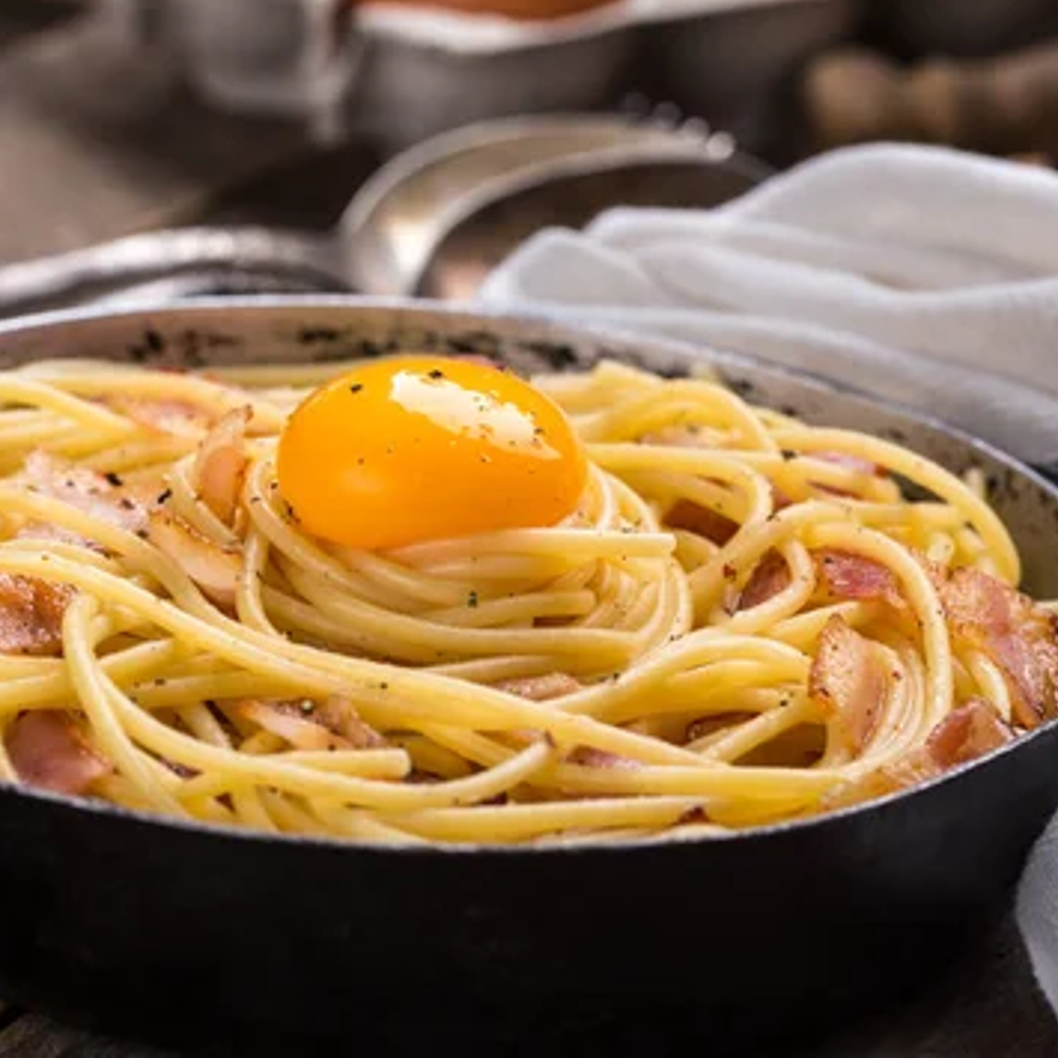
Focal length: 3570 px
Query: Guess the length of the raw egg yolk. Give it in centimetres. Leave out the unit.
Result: 3.8
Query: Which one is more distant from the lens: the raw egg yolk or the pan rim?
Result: pan rim
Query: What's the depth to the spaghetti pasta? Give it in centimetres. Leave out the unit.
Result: 44.4
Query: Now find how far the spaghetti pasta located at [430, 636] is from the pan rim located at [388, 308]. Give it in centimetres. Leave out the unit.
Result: 9.0
